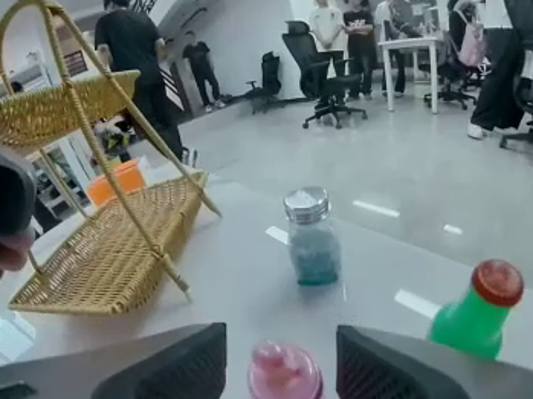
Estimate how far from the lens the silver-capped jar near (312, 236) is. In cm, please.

16.5 cm

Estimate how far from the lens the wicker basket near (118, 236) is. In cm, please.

31.5 cm

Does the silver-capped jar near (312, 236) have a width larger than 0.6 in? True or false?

true

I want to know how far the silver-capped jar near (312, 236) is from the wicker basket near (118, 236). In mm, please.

311 mm

